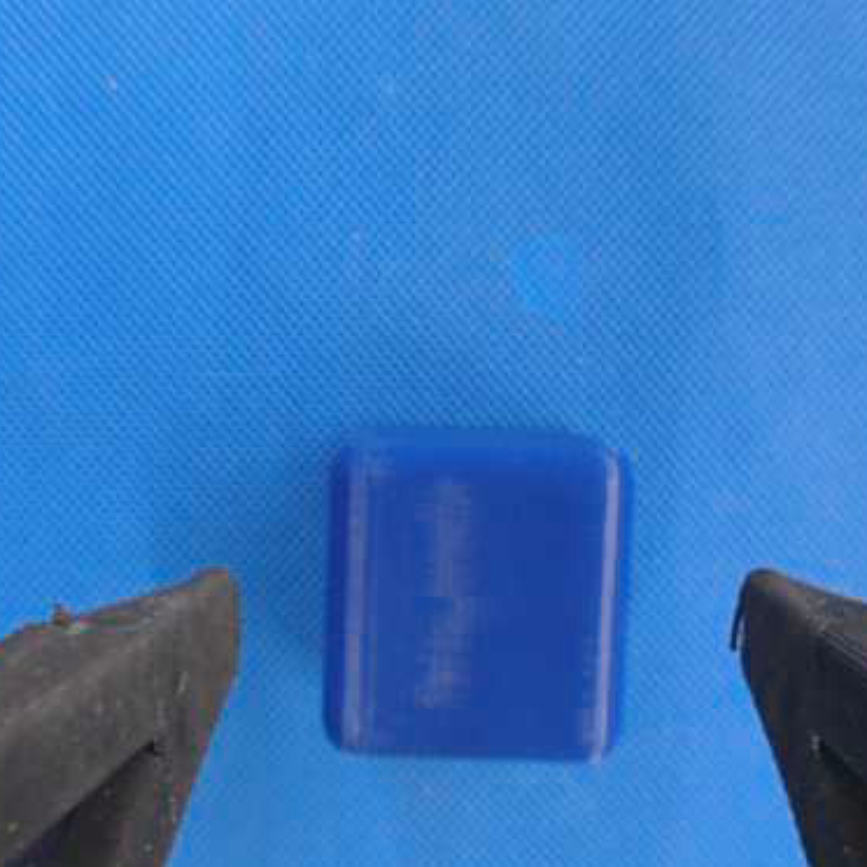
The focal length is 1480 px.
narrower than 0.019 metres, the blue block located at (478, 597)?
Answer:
no
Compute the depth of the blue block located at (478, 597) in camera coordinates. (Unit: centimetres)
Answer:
Approximately 18 centimetres.
